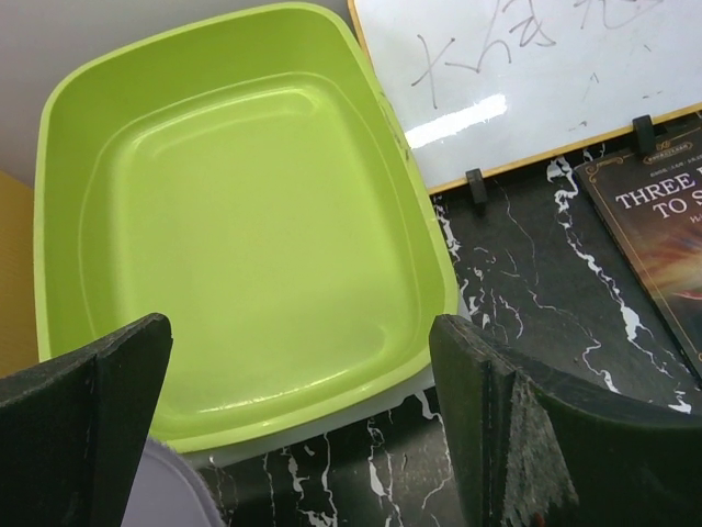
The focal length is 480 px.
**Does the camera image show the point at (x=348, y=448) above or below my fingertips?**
In the camera image, the point at (x=348, y=448) is below the fingertips.

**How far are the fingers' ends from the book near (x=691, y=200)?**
Around 40.0 centimetres to the book near (x=691, y=200).

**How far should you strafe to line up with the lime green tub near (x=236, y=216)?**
6.9 centimetres to the left.

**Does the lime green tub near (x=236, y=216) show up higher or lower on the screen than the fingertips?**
In the photo, the lime green tub near (x=236, y=216) appears higher than the fingertips.

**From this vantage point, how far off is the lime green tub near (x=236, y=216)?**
43.4 centimetres from the camera.

